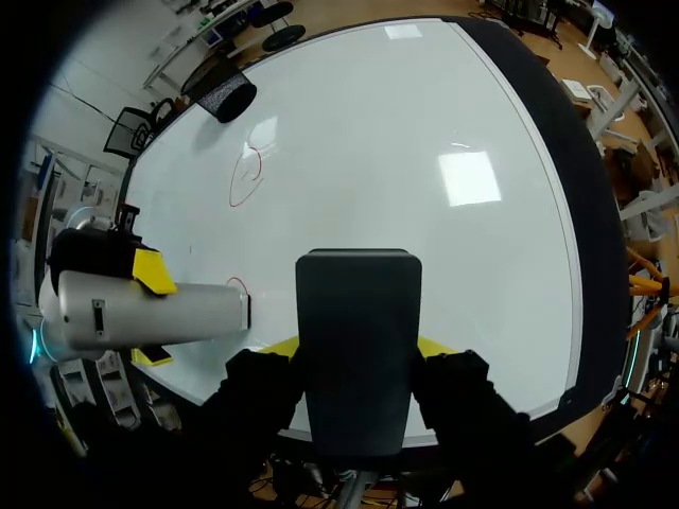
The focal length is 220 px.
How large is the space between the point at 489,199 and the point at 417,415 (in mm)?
206

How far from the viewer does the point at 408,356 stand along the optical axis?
85 millimetres

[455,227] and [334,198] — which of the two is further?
[334,198]

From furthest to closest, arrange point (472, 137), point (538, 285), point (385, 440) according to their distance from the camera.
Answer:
point (472, 137) > point (538, 285) > point (385, 440)

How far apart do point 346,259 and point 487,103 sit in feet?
0.804

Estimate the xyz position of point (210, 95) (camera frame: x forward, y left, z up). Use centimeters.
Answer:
(21.6, 21.1, 23.5)

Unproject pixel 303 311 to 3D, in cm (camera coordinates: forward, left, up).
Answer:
(8.4, 1.9, -2.2)

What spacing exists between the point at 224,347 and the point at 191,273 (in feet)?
0.364

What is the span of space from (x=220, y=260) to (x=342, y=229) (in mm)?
155

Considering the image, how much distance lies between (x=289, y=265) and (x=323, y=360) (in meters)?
0.136

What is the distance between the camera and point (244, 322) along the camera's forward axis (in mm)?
200

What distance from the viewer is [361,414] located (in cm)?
8.4

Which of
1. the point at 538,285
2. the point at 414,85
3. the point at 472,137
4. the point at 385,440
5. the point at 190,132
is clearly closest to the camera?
the point at 385,440

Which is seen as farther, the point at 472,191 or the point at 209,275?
the point at 209,275

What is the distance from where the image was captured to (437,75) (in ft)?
0.620

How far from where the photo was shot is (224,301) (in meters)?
0.175

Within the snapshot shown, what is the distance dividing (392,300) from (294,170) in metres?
0.187

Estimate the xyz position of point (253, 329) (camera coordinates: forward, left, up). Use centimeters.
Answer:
(21.1, 10.5, -7.9)

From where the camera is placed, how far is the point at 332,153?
0.683 ft

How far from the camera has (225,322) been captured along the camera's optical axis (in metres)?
0.172

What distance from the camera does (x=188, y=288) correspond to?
0.142 metres

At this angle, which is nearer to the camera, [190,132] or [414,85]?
[414,85]

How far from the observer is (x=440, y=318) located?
16.8 cm
